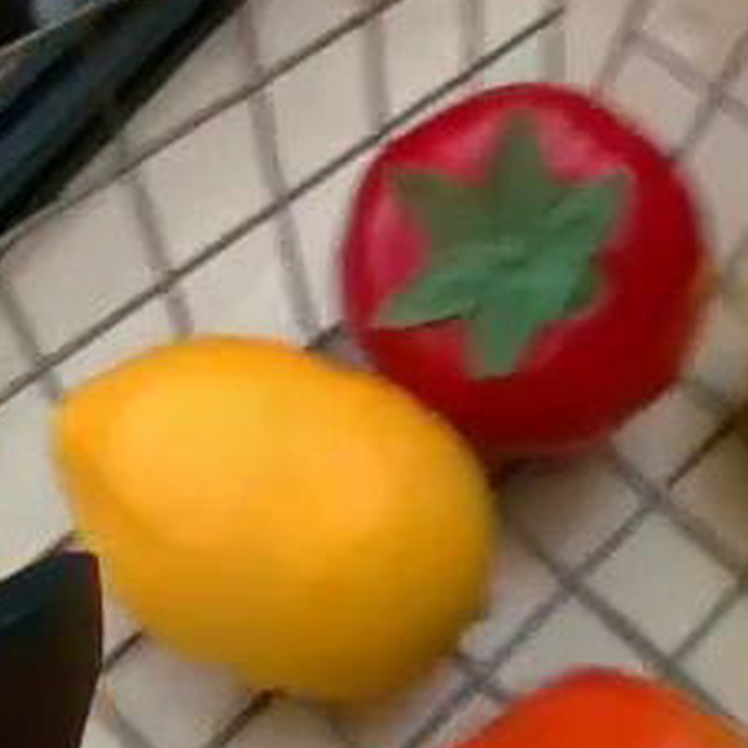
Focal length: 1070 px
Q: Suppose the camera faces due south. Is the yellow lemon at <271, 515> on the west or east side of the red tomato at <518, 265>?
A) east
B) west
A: A
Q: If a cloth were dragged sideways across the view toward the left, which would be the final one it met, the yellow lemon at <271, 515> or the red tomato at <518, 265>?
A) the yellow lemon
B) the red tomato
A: A
